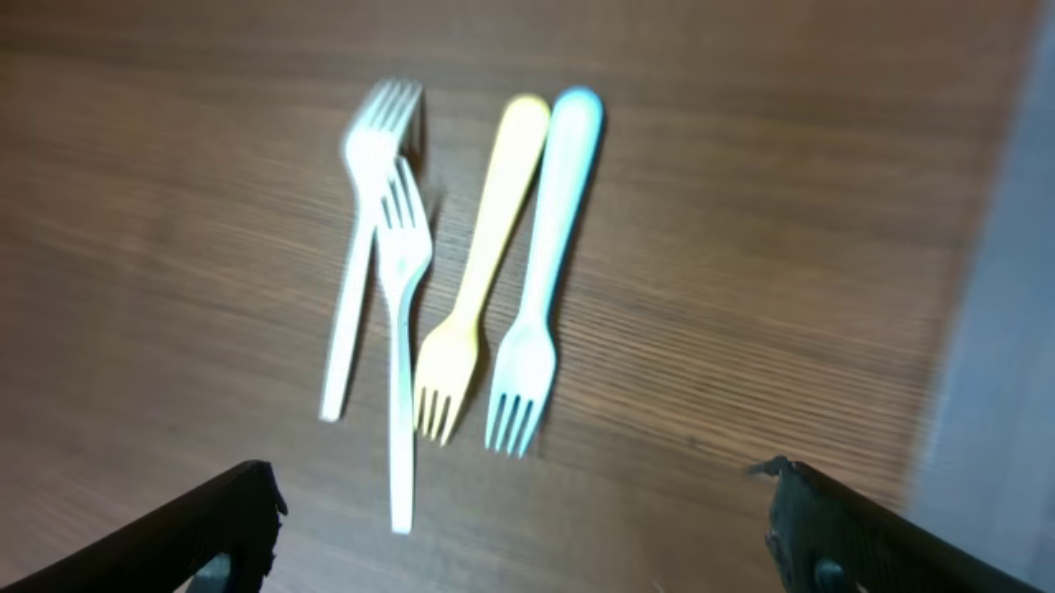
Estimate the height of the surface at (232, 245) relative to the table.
~0.0 cm
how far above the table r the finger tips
~13.7 cm
